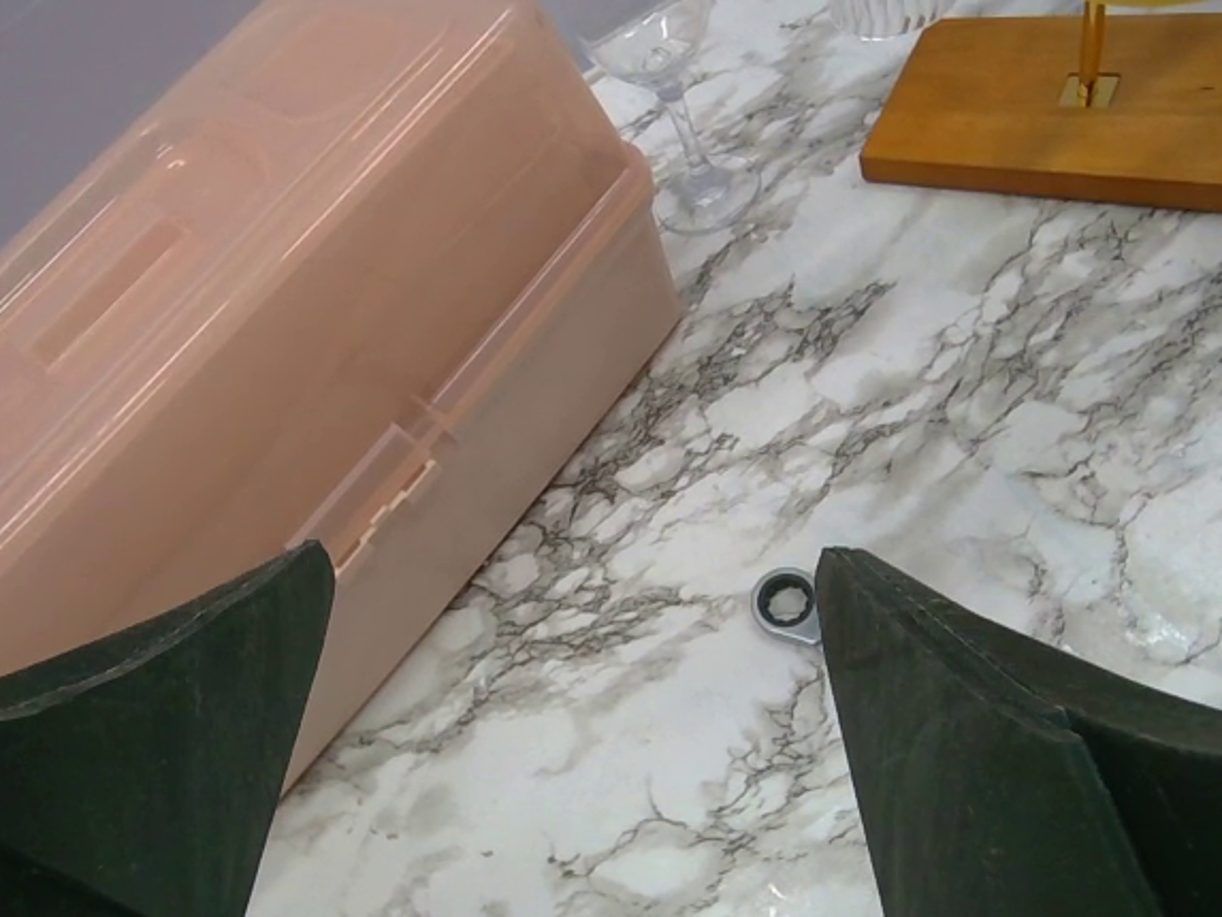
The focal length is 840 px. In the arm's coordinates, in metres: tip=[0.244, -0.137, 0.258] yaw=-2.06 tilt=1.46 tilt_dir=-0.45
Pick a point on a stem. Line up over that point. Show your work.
Stem: pixel (672, 94)
Where the gripper would land: (815, 816)
Offset right in the image: about -0.014 m
Offset up in the image: about 0.372 m
Image right, in the arm's axes = (cos(yaw), sin(yaw)) = (cos(-2.06), sin(-2.06)) = (-0.470, -0.883)
Image up, in the arm's axes = (-sin(yaw), cos(yaw)) = (0.883, -0.470)
Move = offset right * image right + offset up * image up = -0.014 * (-0.470, -0.883) + 0.372 * (0.883, -0.470) = (0.335, -0.162) m
New position = tip + move = (0.244, -0.137) + (0.335, -0.162) = (0.579, -0.299) m
Distance to move = sqrt(0.335^2 + (-0.162)^2) = 0.372 m
Lined up before the move (within 0.02 m)? 0.372 >= 0.02, so no
